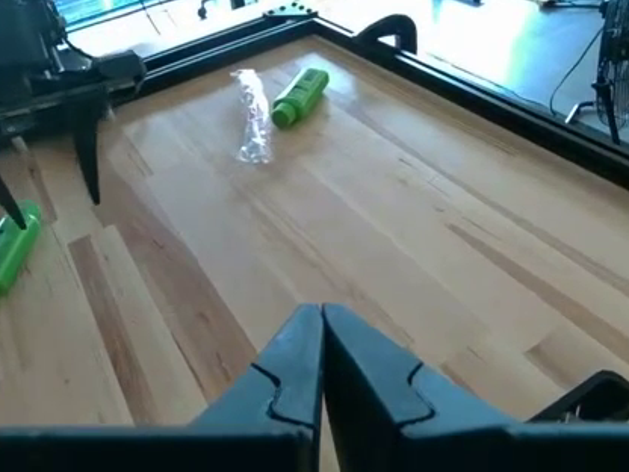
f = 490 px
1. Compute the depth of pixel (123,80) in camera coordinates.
It's roughly 342 mm from the lens.
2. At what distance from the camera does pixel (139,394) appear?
Close to 306 mm.
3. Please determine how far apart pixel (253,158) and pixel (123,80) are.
Looks like 168 mm.
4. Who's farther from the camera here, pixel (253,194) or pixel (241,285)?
Probably pixel (253,194).
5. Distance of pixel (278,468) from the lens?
Its depth is about 34 mm.
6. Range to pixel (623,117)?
Pixel (623,117) sits about 1770 mm away.
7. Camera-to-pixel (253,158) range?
It's about 488 mm away.
